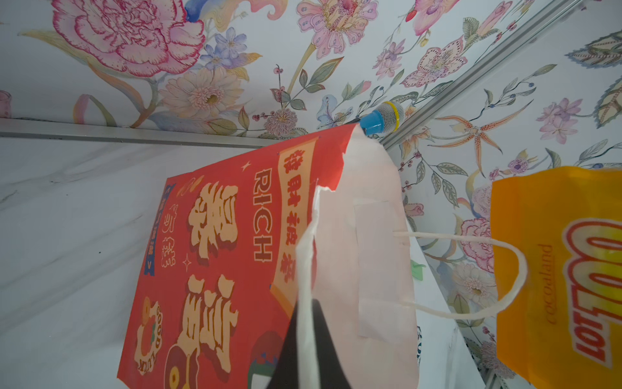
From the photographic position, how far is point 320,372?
0.06m

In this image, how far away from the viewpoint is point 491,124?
2.020 ft

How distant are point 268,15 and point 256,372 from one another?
1.327ft

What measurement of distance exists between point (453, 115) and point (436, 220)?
0.32 metres

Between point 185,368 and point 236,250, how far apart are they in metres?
0.09

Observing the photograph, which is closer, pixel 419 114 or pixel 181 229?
pixel 181 229

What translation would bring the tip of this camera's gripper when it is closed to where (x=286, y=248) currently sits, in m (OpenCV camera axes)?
(-0.010, -0.023, 0.018)

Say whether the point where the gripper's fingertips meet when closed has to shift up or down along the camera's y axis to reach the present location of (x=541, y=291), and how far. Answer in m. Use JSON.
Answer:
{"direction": "down", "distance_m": 0.019}

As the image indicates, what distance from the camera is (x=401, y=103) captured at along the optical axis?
0.68 metres

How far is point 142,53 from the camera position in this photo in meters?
0.31

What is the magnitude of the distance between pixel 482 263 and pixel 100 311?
0.87 meters

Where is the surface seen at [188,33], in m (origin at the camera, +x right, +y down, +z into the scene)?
(-0.172, -0.210, 0.315)

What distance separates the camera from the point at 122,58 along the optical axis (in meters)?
0.31

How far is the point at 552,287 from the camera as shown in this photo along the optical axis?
0.509 feet

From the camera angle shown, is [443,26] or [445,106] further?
[445,106]

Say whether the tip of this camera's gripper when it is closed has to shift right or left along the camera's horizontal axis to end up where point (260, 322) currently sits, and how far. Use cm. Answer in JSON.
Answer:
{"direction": "left", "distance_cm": 2.4}

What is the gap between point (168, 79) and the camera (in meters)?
0.36

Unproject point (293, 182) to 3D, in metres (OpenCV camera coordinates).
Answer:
(-0.008, -0.004, 0.122)

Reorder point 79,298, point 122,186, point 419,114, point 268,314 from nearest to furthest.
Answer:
point 268,314, point 79,298, point 122,186, point 419,114

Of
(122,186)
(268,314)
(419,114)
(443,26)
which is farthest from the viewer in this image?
(419,114)

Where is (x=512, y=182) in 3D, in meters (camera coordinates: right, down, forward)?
(0.175, -0.005, 0.187)

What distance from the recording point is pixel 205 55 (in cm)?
34.9

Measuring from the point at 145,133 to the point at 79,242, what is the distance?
202 millimetres

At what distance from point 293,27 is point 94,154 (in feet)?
1.21

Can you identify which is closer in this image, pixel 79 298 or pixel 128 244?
pixel 79 298

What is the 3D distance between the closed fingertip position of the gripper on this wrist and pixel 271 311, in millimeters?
25

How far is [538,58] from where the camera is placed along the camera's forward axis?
21.16 inches
